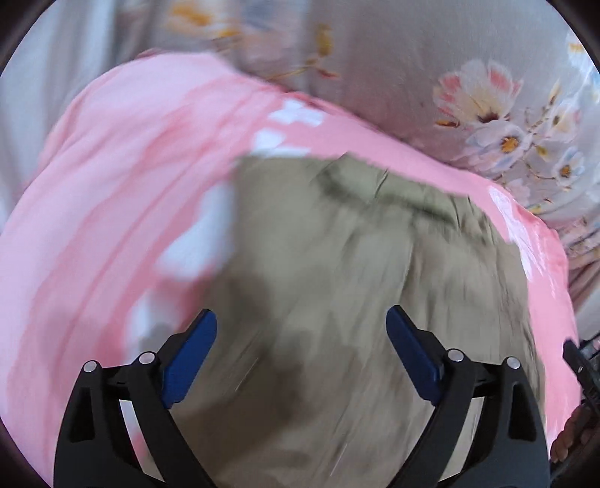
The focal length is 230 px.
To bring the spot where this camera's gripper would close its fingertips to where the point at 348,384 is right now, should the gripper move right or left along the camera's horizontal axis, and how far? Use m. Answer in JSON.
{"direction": "right", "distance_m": 0.034}

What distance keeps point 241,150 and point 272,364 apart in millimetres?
273

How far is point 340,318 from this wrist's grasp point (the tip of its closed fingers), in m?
0.050

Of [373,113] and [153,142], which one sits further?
[373,113]

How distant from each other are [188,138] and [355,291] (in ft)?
0.924

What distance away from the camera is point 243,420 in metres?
0.112

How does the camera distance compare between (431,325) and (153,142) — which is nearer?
(431,325)

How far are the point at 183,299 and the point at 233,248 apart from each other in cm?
6.1

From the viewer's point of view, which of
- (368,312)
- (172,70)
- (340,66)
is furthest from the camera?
(340,66)

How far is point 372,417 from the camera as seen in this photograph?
4.90 inches

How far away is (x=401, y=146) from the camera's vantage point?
0.433 metres

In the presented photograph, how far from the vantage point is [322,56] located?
12.87 inches

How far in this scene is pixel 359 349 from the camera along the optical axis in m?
0.153

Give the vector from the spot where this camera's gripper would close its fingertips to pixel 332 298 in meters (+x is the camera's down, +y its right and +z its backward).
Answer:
(0.007, 0.025, -0.043)

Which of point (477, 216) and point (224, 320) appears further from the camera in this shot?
point (477, 216)

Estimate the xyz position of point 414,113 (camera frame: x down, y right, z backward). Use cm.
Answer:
(-26.4, 23.1, -37.2)

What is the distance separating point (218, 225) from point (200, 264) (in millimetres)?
48

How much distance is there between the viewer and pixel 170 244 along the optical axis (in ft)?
0.645

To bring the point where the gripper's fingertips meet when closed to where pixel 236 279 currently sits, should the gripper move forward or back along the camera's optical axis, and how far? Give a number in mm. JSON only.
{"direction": "forward", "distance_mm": 34}

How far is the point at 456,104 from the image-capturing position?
309 millimetres

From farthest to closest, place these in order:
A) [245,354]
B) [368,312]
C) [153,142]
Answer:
[153,142], [368,312], [245,354]

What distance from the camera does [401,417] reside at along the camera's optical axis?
0.405 feet

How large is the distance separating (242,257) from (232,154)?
0.182 meters

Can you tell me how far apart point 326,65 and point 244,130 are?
21.4cm

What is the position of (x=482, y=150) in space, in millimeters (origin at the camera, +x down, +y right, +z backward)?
(-221, 432, -387)

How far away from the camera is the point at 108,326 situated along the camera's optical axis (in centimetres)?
13.6

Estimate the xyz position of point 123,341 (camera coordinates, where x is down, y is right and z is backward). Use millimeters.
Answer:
(79, -143, -134)
